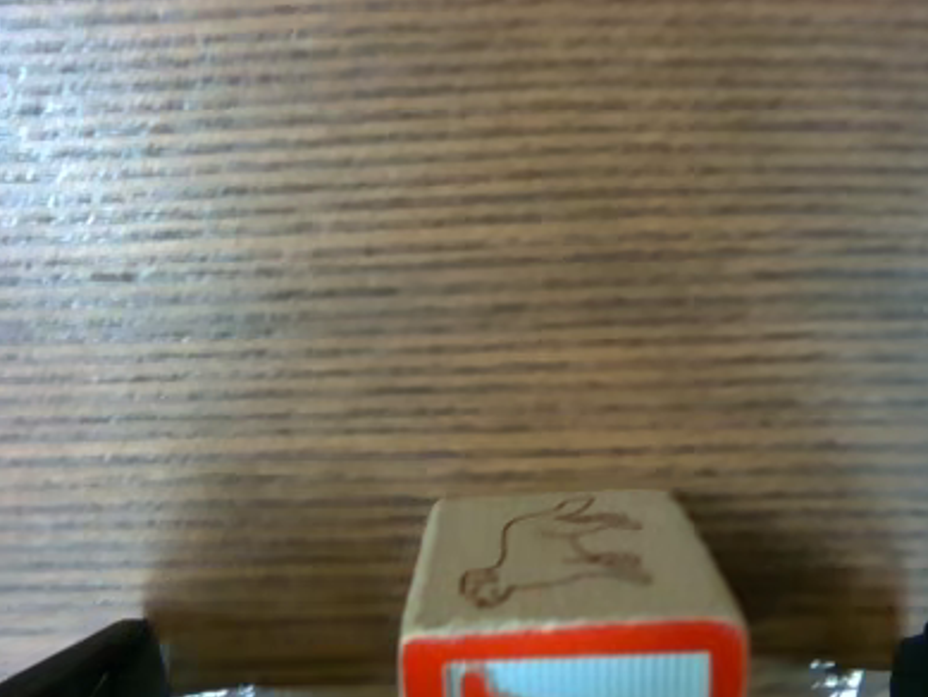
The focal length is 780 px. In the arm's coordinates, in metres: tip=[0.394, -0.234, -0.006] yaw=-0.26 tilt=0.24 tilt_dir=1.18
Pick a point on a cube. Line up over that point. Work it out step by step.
Cube: pixel (576, 633)
Spot straight below the gripper: (534, 662)
Gap right in the picture ≈ 0.003 m
Gap up in the picture ≈ 0.019 m
Picture right, in the arm's axes = (cos(yaw), sin(yaw)) = (cos(-0.26), sin(-0.26)) = (0.966, -0.257)
Picture up, in the arm's axes = (-sin(yaw), cos(yaw)) = (0.257, 0.966)
Move = gap right * picture right + gap up * picture up = 0.003 * (0.966, -0.257) + 0.019 * (0.257, 0.966) = (0.008, 0.018) m
Goal = tip + move = (0.394, -0.234) + (0.008, 0.018) = (0.402, -0.216) m
Length of the move = sqrt(0.008^2 + 0.018^2) = 0.01970 m
Lined up before the move (within 0.02 m)? 0.01970 < 0.02, so yes
